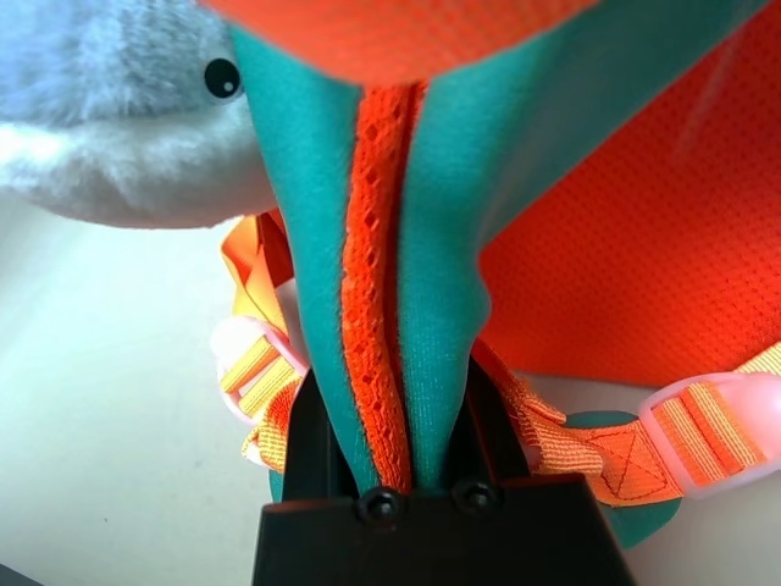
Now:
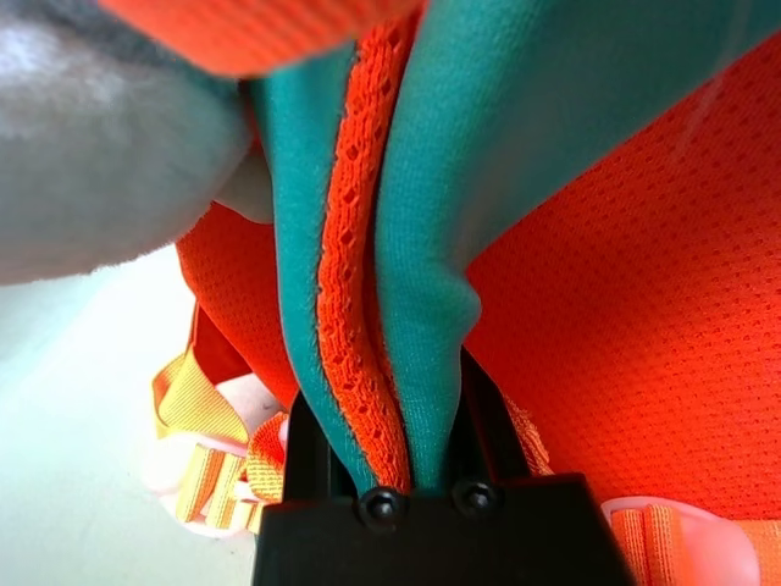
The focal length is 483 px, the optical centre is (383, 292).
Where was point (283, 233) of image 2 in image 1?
moved
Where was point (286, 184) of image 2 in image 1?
moved
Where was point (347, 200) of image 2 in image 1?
moved
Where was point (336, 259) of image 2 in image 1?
moved
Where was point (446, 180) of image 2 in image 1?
moved
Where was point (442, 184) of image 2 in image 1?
moved
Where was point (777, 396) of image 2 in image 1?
out of view
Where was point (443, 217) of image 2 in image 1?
moved
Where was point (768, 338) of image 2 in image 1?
out of view
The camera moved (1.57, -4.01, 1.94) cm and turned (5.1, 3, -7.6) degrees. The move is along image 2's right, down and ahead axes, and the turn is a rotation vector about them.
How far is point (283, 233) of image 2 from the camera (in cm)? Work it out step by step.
In image 1: it moved, so can't triangulate
Depth by eye ≈ 6.5 cm
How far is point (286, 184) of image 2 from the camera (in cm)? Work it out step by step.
In image 1: it moved, so can't triangulate
Depth by eye ≈ 6.3 cm
